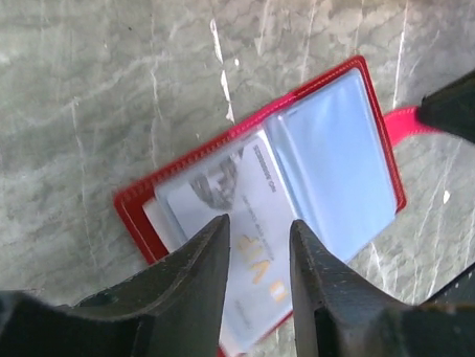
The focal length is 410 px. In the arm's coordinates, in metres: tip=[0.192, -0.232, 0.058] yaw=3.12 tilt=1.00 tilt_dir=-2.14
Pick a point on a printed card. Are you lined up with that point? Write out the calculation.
Printed card: at (203, 202)
Spot straight below the gripper: (199, 210)
Offset right in the picture ≈ 0.002 m
Offset up in the picture ≈ 0.003 m
Picture right, in the arm's axes = (cos(yaw), sin(yaw)) = (cos(3.12), sin(3.12)) = (-1.000, 0.022)
Picture up, in the arm's axes = (-sin(yaw), cos(yaw)) = (-0.022, -1.000)
Move = offset right × picture right + offset up × picture up = 0.002 × (-1.000, 0.022) + 0.003 × (-0.022, -1.000) = (-0.002, -0.003) m
Target = tip + move = (0.192, -0.232) + (-0.002, -0.003) = (0.190, -0.235) m
Distance to move = √((-0.002)² + (-0.003)²) = 0.004 m
Lined up (within 0.02 m)? 0.004 < 0.02, so yes
